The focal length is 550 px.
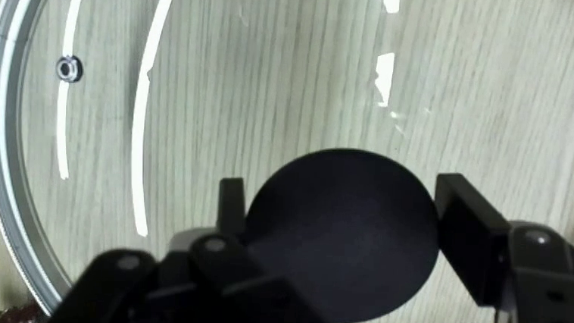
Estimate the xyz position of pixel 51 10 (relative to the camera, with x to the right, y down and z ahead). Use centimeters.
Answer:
(-11.7, -7.5, 26.4)

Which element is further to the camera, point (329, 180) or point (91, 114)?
point (91, 114)

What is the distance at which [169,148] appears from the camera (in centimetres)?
27.8

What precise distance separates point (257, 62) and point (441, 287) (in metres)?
0.145

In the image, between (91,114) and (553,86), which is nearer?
(553,86)

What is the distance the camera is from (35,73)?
0.899 ft

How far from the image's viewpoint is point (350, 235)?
6.15 inches

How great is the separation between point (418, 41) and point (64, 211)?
203mm

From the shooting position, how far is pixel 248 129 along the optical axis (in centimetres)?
27.2

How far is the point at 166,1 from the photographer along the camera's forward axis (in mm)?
257

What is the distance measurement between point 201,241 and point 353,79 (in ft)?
0.513

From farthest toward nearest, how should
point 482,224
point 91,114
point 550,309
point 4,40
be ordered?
point 91,114 > point 4,40 > point 482,224 > point 550,309

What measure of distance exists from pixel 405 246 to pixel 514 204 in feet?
0.438

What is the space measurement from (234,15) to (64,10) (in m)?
0.085

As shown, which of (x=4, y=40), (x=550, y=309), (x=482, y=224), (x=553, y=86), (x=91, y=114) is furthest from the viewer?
(x=91, y=114)

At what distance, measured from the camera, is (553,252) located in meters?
0.119

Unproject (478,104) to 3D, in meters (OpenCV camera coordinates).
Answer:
(0.086, -0.026, 0.258)

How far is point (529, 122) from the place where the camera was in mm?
258

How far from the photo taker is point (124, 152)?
0.282 metres

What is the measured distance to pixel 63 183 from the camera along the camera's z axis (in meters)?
0.291

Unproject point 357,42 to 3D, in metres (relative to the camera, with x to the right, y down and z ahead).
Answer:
(0.032, -0.054, 0.255)

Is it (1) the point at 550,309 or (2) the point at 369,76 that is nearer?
(1) the point at 550,309
